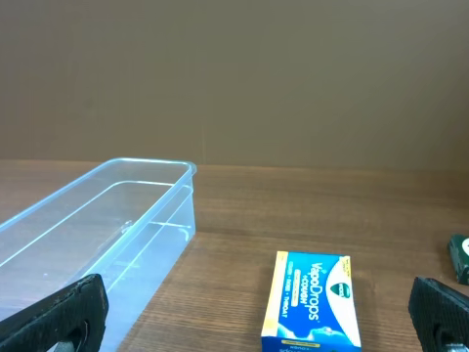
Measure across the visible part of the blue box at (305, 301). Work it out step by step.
Physical span: about 7.6 cm
Endpoints: (269, 301), (353, 301)
Span in the image = 353 - 269 = 84 px
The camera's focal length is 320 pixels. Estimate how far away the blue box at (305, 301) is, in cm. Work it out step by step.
Depth = focal length * physical span / span in the image = 320 * 7.6 / 84 = 29.0 cm
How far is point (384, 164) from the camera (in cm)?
60.0
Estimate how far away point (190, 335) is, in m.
0.295
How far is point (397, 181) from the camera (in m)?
0.567
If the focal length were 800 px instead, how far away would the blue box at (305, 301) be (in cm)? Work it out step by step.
Depth = focal length * physical span / span in the image = 800 * 7.6 / 84 = 72.4 cm
